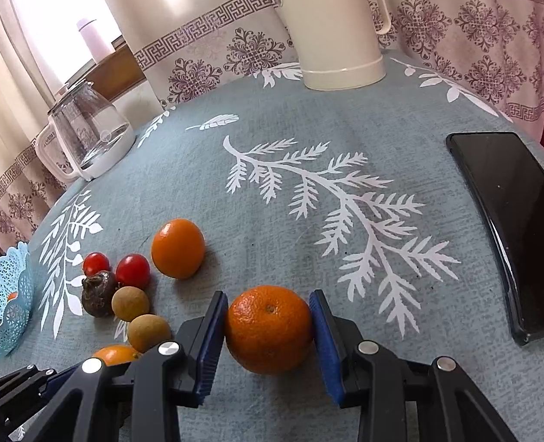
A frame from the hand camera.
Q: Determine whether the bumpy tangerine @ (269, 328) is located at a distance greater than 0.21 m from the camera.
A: nope
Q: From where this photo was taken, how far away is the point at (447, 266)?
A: 0.117 m
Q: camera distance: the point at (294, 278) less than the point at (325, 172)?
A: yep
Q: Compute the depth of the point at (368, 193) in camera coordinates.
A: 0.171 m
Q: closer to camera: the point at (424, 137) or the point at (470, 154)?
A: the point at (470, 154)
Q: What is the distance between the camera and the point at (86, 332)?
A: 0.173 m
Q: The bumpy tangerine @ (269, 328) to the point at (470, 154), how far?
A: 0.182 m
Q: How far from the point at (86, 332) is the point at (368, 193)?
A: 0.253 m
